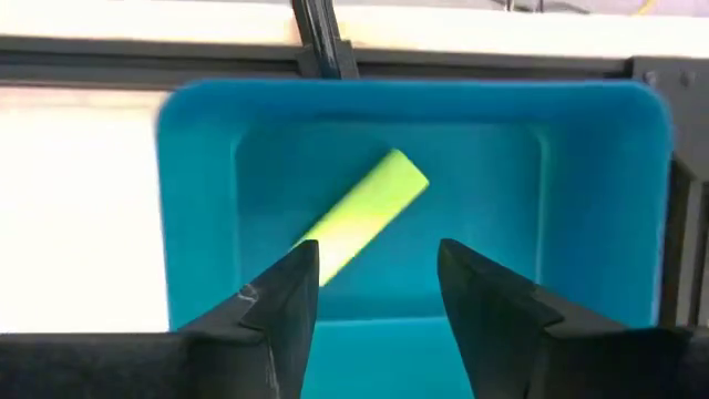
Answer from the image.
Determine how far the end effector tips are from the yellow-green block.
76 millimeters.
